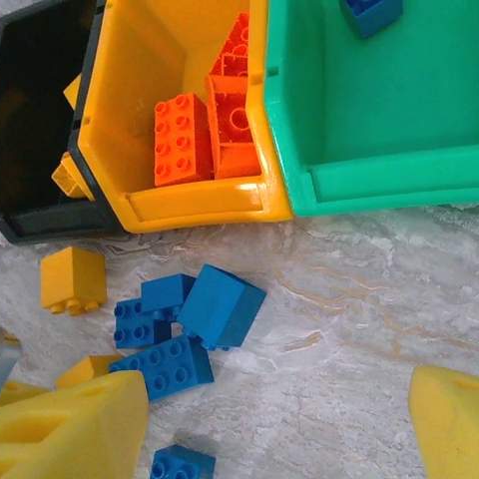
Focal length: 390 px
horizontal and vertical TCP correction for the green bin at (422, 110): right by 0.09 m; up by 0.04 m
lateral gap from the fingertips to the blue bricks at (218, 304): left by 0.03 m
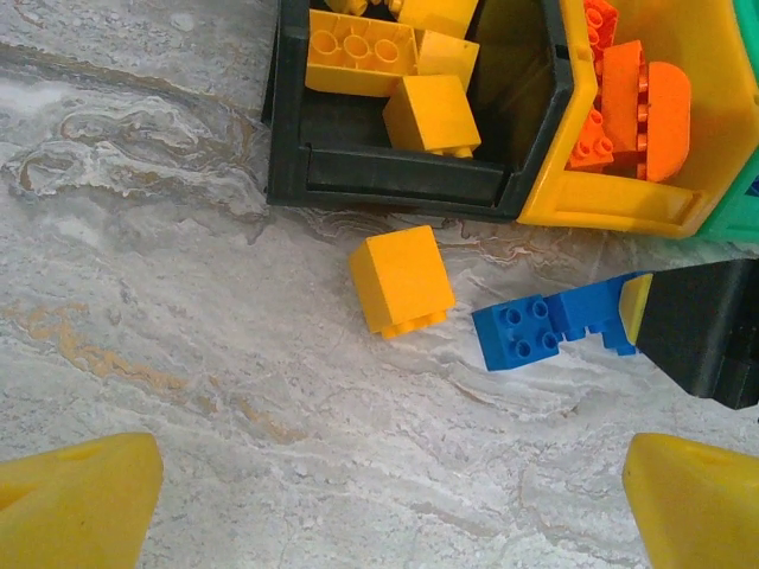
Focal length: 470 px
horizontal and vertical TCP correction for the black bin at (391, 178): right by 0.00 m; up by 0.03 m
lateral gap from the fingertips to the yellow-orange bin at (606, 208): right by 0.11 m
